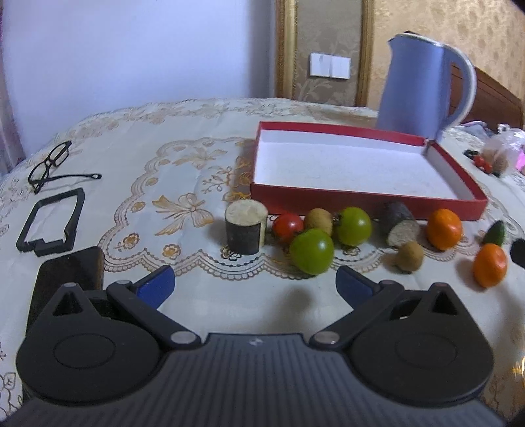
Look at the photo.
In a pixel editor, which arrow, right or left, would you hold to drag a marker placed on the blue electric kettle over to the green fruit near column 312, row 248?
left
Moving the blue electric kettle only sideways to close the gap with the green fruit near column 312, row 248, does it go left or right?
left
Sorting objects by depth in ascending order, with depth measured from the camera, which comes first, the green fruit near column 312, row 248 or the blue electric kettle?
the green fruit
